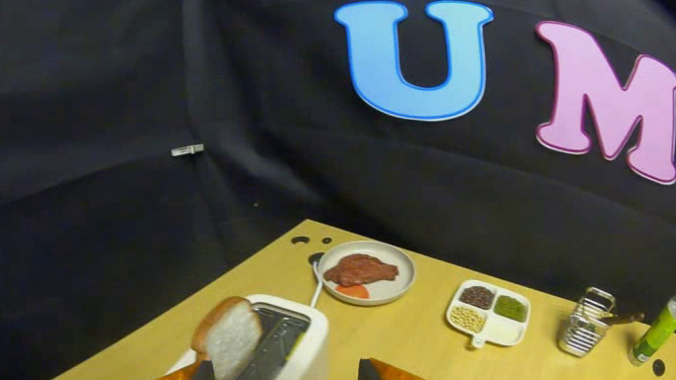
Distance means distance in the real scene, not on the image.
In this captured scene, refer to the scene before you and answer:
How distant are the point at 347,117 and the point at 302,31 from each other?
261 millimetres

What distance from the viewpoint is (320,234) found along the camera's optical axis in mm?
825

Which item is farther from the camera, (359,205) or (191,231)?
(191,231)

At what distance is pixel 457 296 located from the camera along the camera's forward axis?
0.552 m

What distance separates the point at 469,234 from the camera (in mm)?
678

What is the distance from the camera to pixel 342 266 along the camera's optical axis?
2.123 ft

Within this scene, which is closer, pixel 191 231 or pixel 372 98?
pixel 372 98

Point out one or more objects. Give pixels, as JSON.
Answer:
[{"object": "brown crust", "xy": [207, 325]}]

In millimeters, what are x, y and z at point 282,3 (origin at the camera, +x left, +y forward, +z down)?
(106, 658, -528)

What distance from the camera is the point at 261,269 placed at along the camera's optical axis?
26.55 inches

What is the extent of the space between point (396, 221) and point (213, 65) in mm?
689

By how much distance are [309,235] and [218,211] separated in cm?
34.3

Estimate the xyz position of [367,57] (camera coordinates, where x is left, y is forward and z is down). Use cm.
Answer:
(-7.0, 63.6, -32.2)

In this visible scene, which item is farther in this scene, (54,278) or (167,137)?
(167,137)

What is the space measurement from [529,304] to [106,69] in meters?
1.098

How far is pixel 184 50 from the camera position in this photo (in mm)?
772

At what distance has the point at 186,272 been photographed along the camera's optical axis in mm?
899

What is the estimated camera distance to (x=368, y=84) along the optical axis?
2.181 feet
